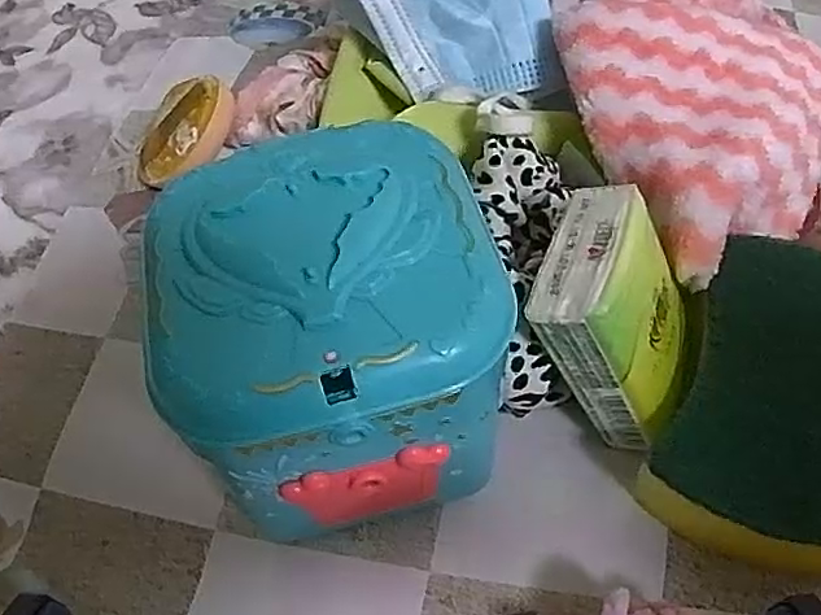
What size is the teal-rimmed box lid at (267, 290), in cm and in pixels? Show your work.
Actual size ~ 7.8 cm
Endpoints: (145, 318), (491, 241)
Size in pixels = sqrt((491 - 145)**2 + (318 - 241)**2) = 354 px
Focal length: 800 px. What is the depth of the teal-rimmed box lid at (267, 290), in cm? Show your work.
Depth = focal length * actual size / size in pixels = 800 * 7.8 / 354 = 17.6 cm
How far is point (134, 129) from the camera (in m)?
0.34
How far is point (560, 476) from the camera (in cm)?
23.2
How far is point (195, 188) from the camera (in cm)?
18.8
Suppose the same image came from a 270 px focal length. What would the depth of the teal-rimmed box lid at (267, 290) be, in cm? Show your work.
Depth = focal length * actual size / size in pixels = 270 * 7.8 / 354 = 5.9 cm
